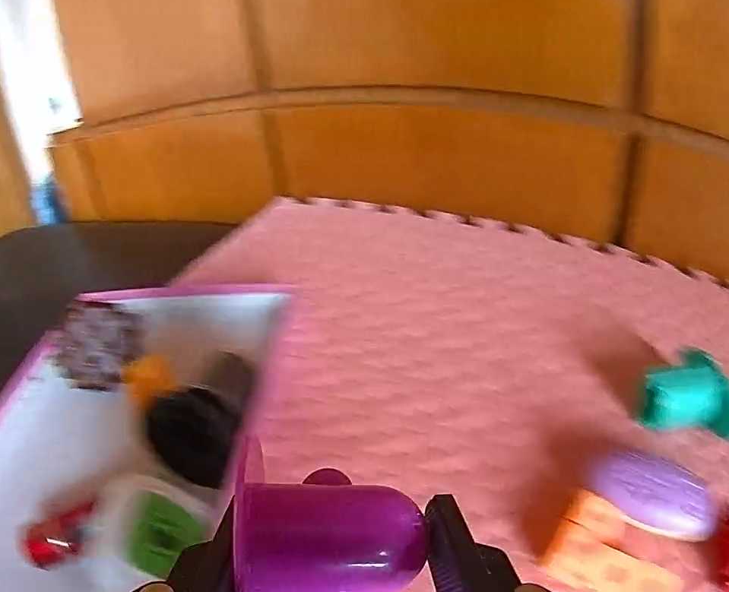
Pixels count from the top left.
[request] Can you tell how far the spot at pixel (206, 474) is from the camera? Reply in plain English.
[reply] That's 0.21 m.
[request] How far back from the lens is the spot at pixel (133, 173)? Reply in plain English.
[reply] Roughly 0.64 m from the viewpoint.
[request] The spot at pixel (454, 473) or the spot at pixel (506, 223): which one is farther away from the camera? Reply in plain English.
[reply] It's the spot at pixel (506, 223).
